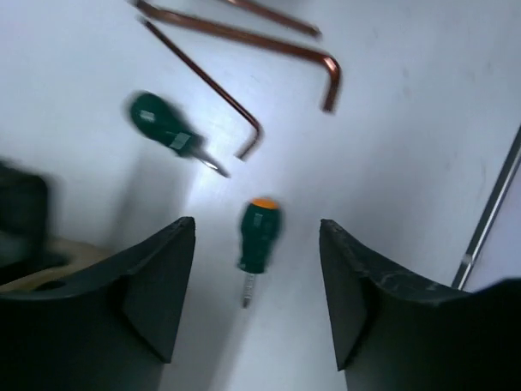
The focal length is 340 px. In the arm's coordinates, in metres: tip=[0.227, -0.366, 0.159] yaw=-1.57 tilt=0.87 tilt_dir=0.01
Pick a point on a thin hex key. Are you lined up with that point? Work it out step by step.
Thin hex key: at (160, 35)
Where the gripper would land, going straight down: (265, 207)
Offset right in the picture ≈ -0.091 m
Offset up in the picture ≈ 0.147 m
Picture right, in the arm's axes = (cos(yaw), sin(yaw)) = (cos(-1.57), sin(-1.57)) = (0.001, -1.000)
Picture up, in the arm's axes = (-sin(yaw), cos(yaw)) = (1.000, 0.001)
Move = offset right × picture right + offset up × picture up = -0.091 × (0.001, -1.000) + 0.147 × (1.000, 0.001) = (0.147, 0.091) m
Target = tip + move = (0.227, -0.366) + (0.147, 0.091) = (0.374, -0.275) m
Length of the move = √(0.147² + 0.091²) = 0.173 m
Lined up (within 0.02 m)? 0.173 ≥ 0.02, so no
